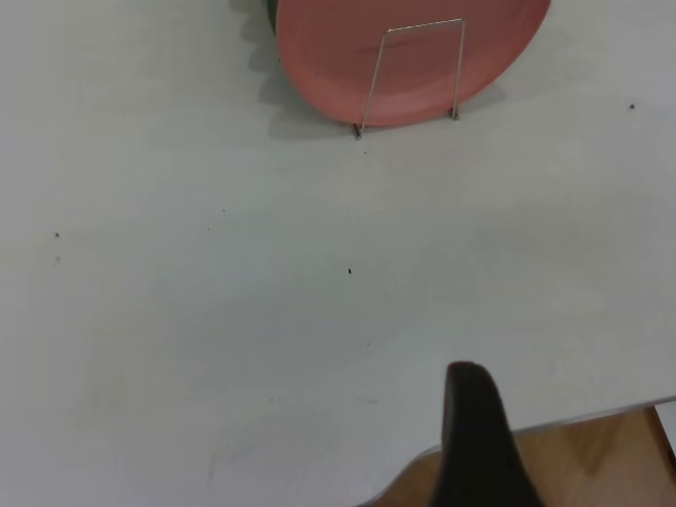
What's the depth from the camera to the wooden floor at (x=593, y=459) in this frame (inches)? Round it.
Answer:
16
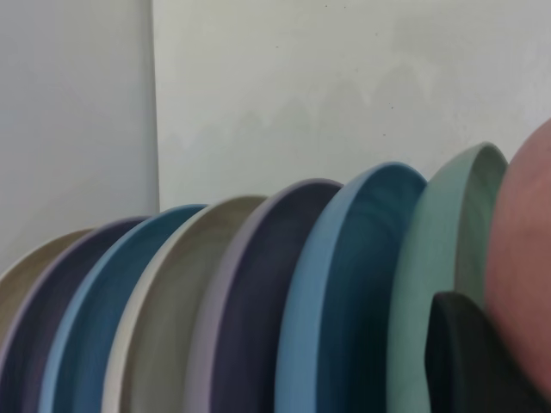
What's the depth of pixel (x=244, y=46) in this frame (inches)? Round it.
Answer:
17
